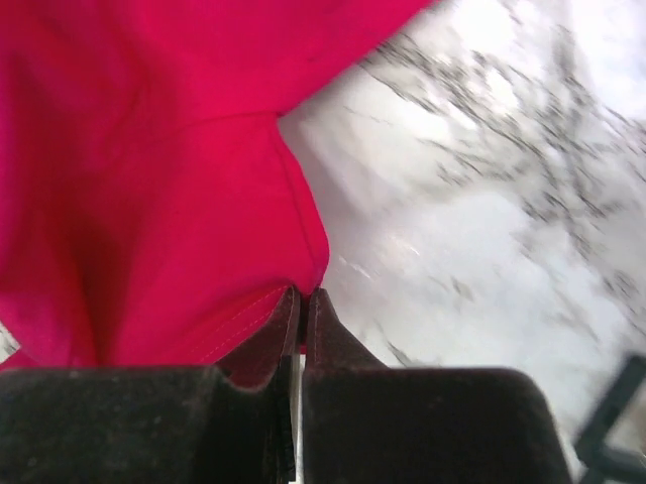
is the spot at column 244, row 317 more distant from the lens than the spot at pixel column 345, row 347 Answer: Yes.
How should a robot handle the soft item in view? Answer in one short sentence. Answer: Pinch it gently by an edge and move it slowly so it doesn't snag or bunch up.
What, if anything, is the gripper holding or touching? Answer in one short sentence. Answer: The gripper's tips are at the edge of a piece of red fabric.
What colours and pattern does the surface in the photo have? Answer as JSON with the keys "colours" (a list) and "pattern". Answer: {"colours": ["white", "grey"], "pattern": "marbled"}
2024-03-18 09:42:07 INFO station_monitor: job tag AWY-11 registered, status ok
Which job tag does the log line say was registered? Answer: AWY-11
